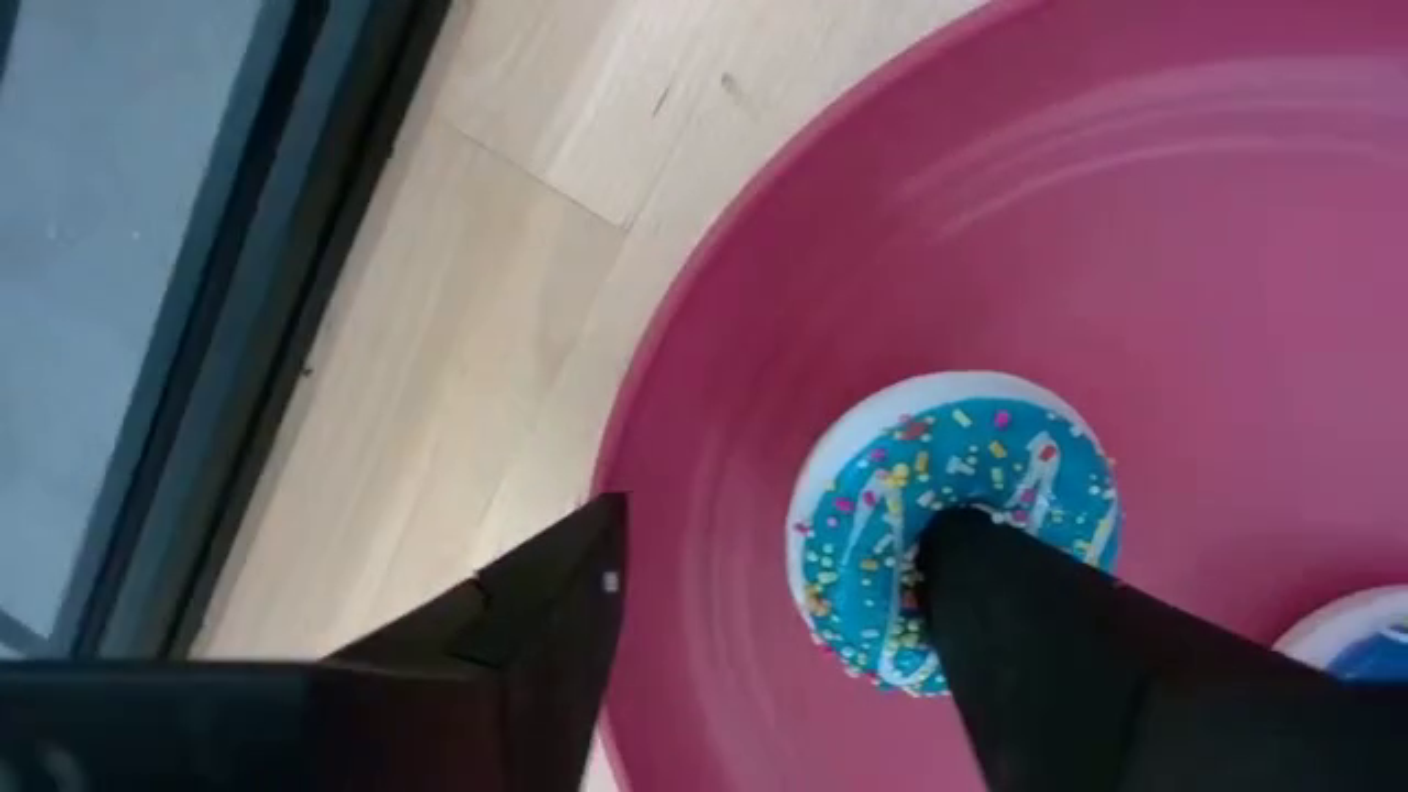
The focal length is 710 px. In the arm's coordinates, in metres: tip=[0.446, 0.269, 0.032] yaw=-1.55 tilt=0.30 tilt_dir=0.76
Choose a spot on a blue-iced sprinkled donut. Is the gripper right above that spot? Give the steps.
Blue-iced sprinkled donut: pixel (883, 529)
Going straight down, the gripper lands at: (776, 527)
Gap right in the picture ≈ 0.016 m
Gap up in the picture ≈ 0.004 m
Picture right, in the arm's axes = (cos(yaw), sin(yaw)) = (cos(-1.55), sin(-1.55)) = (0.021, -1.000)
Picture up, in the arm's axes = (-sin(yaw), cos(yaw)) = (1.000, 0.021)
Move = gap right · picture right + gap up · picture up = 0.016 · (0.021, -1.000) + 0.004 · (1.000, 0.021) = (0.004, -0.016) m
New position = tip + move = (0.446, 0.269) + (0.004, -0.016) = (0.450, 0.253) m
Distance to move = √(0.004² + (-0.016)²) = 0.016 m
Lined up (within 0.02 m)? 0.016 < 0.02, so yes
